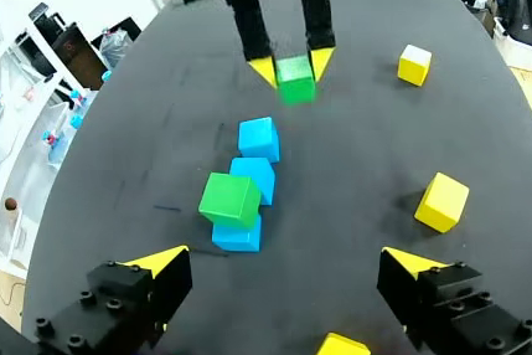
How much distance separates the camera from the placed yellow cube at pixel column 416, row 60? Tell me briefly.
Looks like 237 millimeters.
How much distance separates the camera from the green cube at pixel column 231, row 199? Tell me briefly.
Looks like 164 millimeters.
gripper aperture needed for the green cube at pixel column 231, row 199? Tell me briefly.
I'd estimate 39 millimeters.
